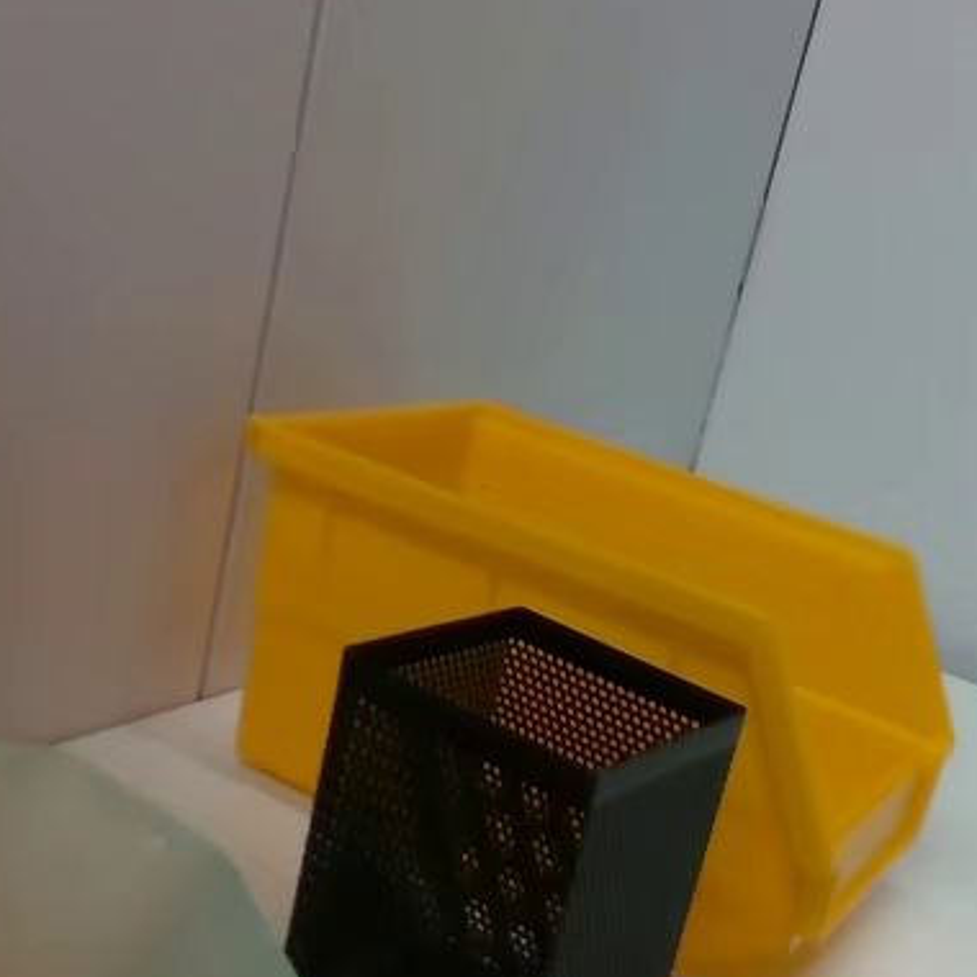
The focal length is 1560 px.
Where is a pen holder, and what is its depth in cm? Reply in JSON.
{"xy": [510, 929], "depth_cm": 34.3}
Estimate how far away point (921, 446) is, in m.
0.866
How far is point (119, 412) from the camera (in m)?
0.490
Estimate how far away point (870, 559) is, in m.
0.544
